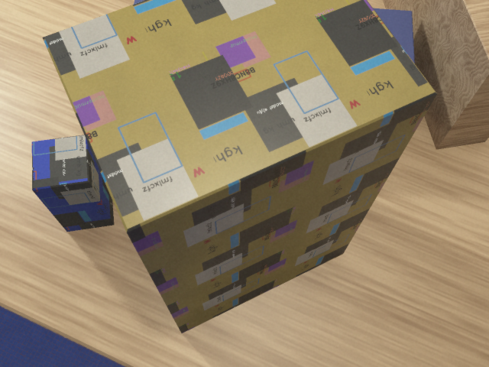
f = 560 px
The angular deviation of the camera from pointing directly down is 24°.
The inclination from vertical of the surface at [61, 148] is 90°.
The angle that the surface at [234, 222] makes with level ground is 90°.
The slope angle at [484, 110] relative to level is 90°.
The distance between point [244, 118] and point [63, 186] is 0.18 m.
